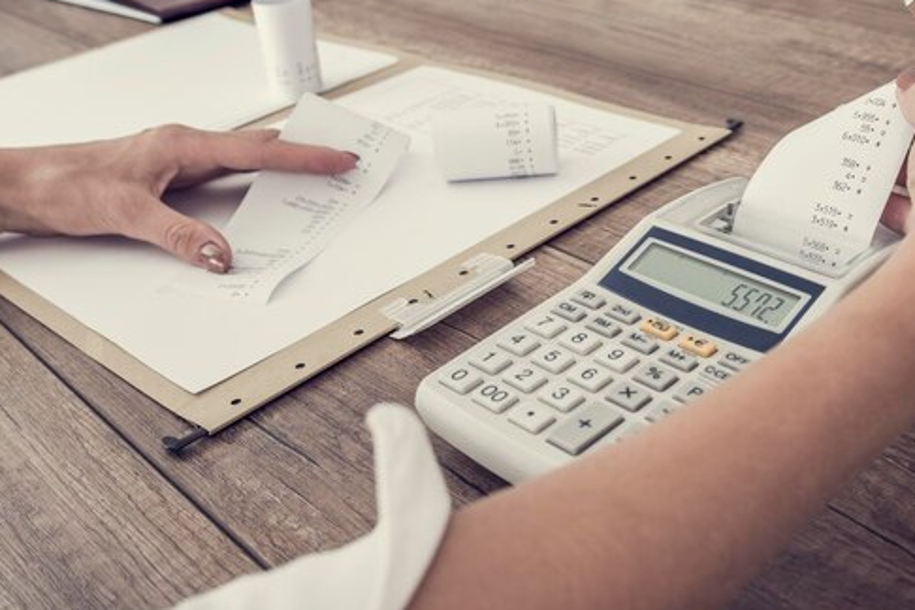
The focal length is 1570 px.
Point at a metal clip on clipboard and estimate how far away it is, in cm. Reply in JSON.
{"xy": [456, 296], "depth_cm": 66.7}
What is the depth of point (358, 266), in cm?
70.6
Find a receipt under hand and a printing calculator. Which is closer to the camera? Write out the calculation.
Receipt under hand: pixel (300, 204), depth ≈ 75.0 cm
Printing calculator: pixel (631, 339), depth ≈ 60.8 cm
Compare the depths: 60.8 < 75.0
Closer: printing calculator
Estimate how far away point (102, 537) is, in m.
0.572
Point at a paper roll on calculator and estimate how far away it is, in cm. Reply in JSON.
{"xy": [827, 183], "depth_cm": 62.1}
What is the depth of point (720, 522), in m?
0.471
